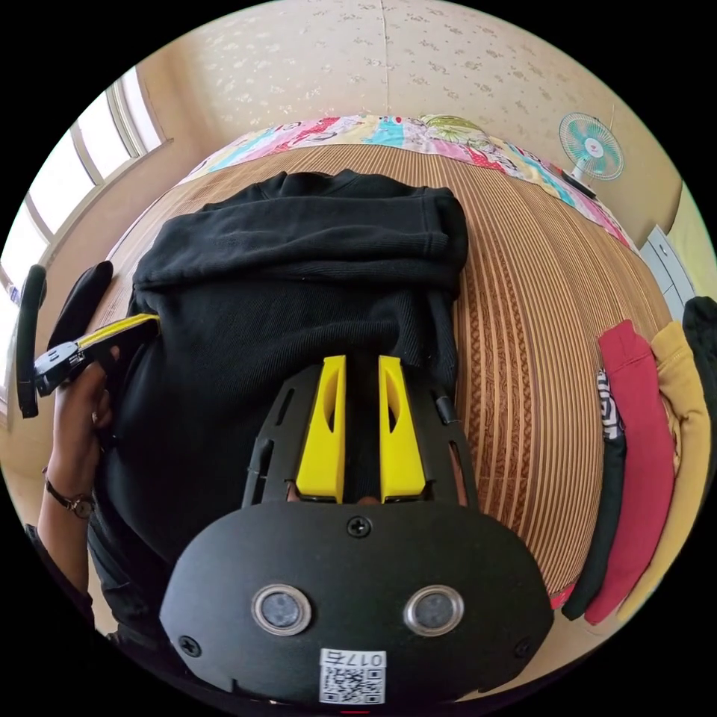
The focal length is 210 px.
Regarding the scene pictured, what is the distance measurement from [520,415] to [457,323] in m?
0.098

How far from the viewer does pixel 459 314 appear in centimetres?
18.0

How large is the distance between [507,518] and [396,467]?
142 mm

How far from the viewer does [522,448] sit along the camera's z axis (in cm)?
13.2

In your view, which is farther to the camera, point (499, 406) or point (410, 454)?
point (499, 406)

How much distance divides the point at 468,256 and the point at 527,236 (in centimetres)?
15.4

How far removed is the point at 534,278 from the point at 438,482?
0.278 m

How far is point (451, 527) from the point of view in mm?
43

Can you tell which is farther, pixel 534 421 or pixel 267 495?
pixel 534 421

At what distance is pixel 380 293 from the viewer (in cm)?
15.9

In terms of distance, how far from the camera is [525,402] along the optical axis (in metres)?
0.145

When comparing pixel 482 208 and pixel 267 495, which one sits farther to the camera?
pixel 482 208

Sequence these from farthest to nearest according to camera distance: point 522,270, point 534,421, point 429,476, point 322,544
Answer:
point 522,270
point 534,421
point 429,476
point 322,544

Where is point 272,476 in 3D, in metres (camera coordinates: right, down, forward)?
(-0.028, 0.037, 0.061)

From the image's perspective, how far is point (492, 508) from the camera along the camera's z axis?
0.390 ft

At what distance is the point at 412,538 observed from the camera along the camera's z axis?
0.041 metres

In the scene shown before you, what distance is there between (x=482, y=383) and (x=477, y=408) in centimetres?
2.2

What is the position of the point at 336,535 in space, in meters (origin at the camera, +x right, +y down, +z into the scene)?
(-0.006, 0.042, 0.042)

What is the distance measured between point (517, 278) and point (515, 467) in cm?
20.6

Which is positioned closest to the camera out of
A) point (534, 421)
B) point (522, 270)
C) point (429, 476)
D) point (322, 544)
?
point (322, 544)

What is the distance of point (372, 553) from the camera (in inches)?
1.52

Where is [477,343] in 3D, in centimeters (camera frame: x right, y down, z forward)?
(10.5, -2.0, 16.8)

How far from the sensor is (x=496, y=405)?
0.485ft
